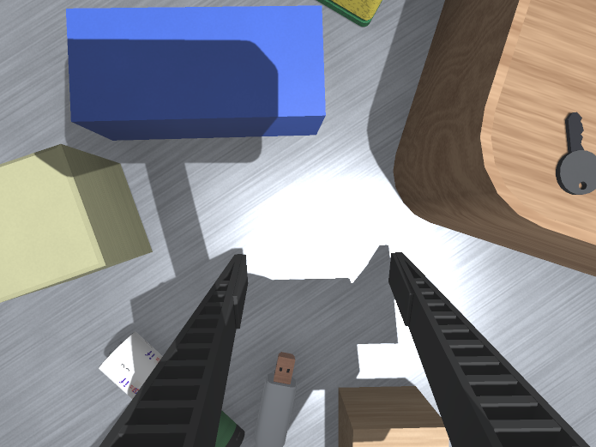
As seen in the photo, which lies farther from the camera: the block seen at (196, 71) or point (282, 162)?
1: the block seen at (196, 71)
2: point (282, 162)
2

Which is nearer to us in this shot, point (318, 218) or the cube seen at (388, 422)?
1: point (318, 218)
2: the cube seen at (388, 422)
2

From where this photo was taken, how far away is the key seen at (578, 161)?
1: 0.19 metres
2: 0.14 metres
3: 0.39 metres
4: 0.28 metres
1

